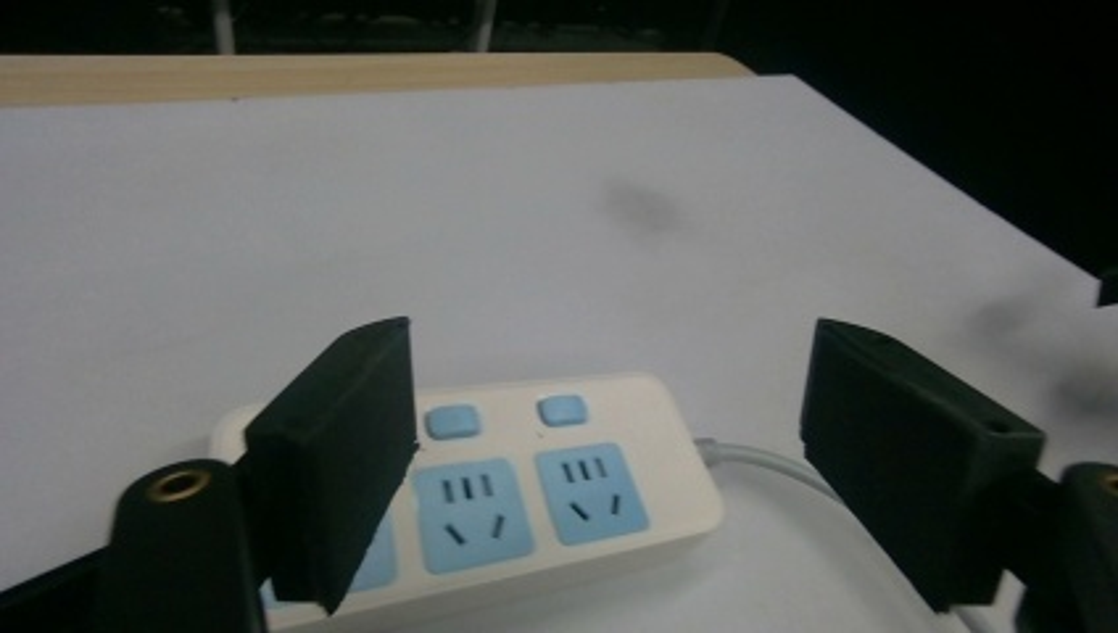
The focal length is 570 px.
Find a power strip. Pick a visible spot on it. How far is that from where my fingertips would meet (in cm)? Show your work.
Where the fingertips would meet: pixel (608, 354), depth: about 11.4 cm
Power strip: pixel (557, 494), depth: about 19.3 cm
Forward = object depth - fingertip depth = 19.3 - 11.4 = 7.9 cm
Right of the fingertips: about -1.0 cm
Down from the fingertips: about 5.3 cm
Straight-line distance = sqrt(forward^2 + right^2 + down^2) = sqrt(7.9^2 + (-1.0)^2 + 5.3^2) = 9.6 cm
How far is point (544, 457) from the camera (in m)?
0.202
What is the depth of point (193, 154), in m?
0.298
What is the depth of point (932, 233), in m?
0.479
